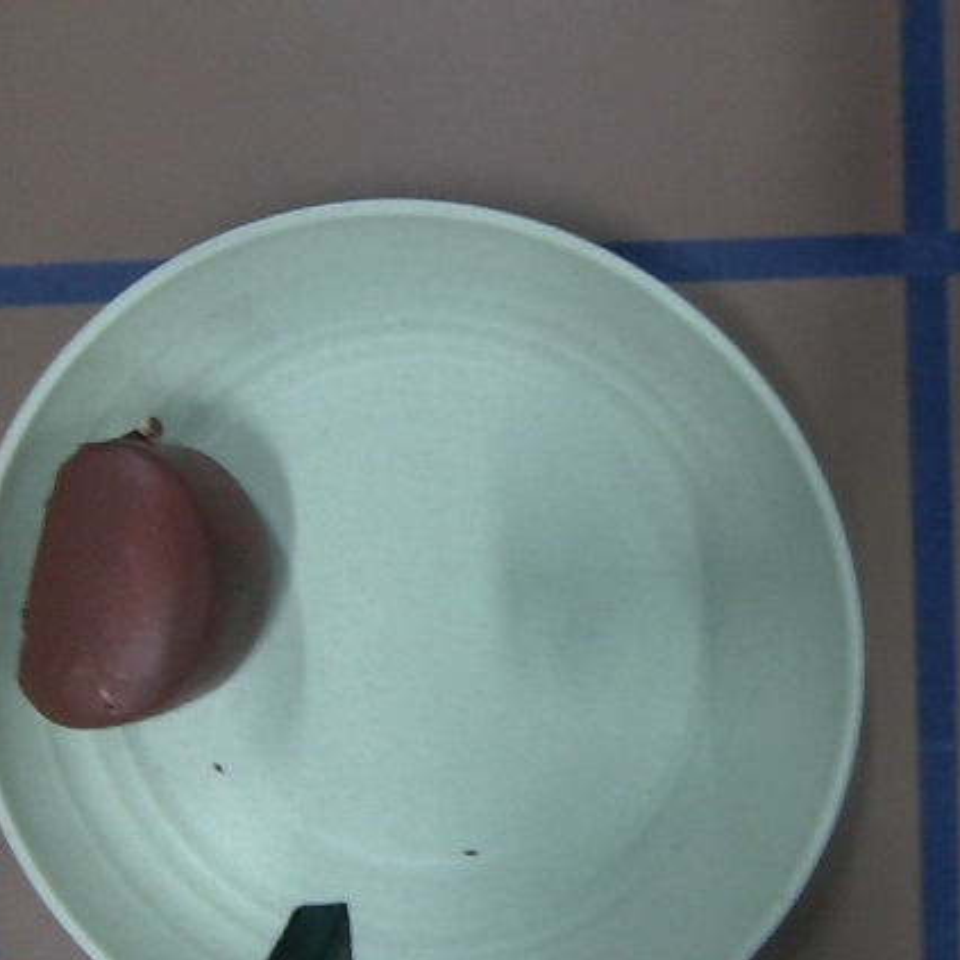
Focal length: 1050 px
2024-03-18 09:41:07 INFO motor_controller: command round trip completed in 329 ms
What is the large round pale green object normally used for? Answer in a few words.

Holding or serving food

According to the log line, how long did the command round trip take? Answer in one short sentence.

The command round trip took 329 ms.

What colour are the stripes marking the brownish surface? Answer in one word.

Blue

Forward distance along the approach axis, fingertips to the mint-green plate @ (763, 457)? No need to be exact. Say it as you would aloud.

seventy-eight millimetres

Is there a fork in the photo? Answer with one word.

No

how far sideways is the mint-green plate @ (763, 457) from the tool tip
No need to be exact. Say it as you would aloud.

twenty-seven millimetres to the right

